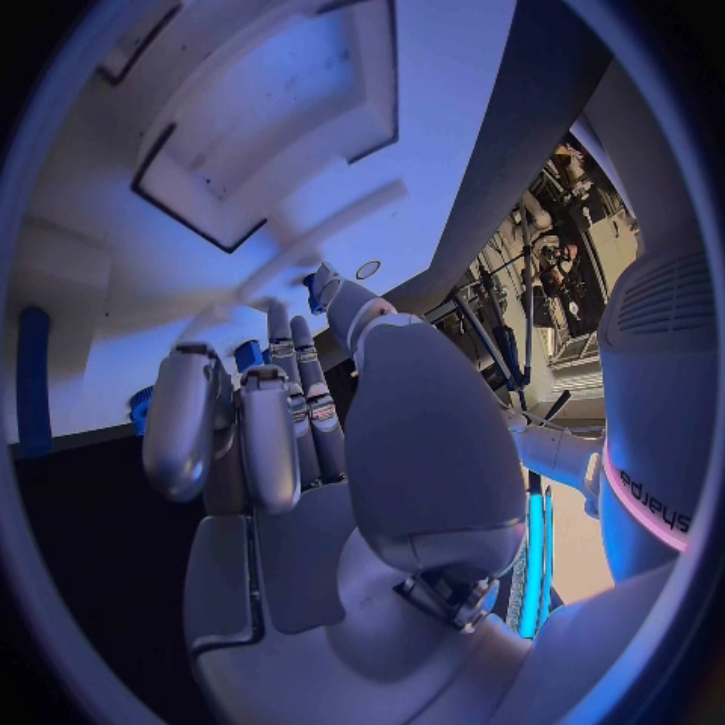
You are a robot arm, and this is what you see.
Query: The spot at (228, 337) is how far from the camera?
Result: 140 millimetres
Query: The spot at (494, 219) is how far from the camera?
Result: 203 millimetres
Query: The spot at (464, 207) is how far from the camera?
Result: 153 millimetres
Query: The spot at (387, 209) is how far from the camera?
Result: 106 millimetres
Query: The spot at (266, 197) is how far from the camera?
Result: 54 millimetres
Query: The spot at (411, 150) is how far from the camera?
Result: 78 millimetres
